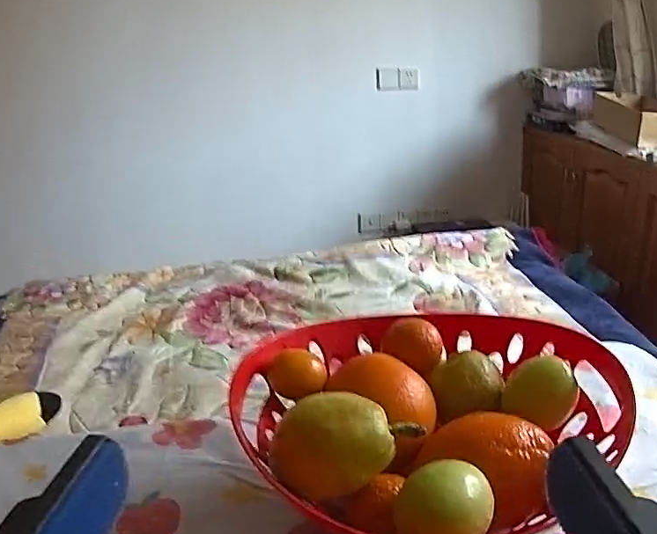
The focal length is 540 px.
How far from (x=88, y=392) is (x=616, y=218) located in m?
1.711

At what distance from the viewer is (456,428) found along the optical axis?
0.990 ft

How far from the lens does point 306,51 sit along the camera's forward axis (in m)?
1.950

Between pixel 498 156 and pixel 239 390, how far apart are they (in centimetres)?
218.1

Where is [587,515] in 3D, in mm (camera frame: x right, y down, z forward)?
(50, 48, 88)

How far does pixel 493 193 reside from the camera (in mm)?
2326

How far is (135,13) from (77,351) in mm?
1356

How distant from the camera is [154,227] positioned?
2.090m

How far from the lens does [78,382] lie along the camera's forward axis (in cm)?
93.0

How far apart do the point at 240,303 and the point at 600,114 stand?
147.2 centimetres

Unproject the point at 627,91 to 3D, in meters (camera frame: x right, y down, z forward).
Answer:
(1.174, -0.708, 1.820)

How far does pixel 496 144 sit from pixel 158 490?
85.86 inches

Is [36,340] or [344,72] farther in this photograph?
[344,72]

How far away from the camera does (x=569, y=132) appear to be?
1.978m

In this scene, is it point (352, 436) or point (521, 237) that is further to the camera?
point (521, 237)

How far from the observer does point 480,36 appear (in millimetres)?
2045

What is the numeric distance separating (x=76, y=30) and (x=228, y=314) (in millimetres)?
1351

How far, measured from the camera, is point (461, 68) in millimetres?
2085

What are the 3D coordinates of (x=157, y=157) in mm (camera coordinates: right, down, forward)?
(-662, -426, 1993)

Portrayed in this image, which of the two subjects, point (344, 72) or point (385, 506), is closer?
point (385, 506)

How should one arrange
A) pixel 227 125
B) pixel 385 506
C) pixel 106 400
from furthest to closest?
pixel 227 125, pixel 106 400, pixel 385 506

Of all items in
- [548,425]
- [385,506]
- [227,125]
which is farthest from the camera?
[227,125]

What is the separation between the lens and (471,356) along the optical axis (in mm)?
359
